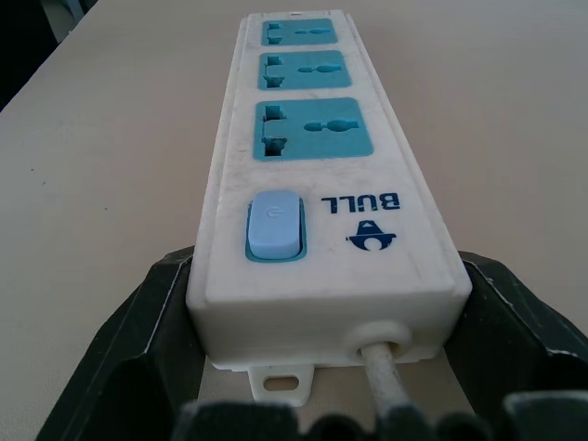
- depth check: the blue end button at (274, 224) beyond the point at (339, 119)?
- No.
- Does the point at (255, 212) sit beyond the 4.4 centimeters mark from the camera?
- Yes.
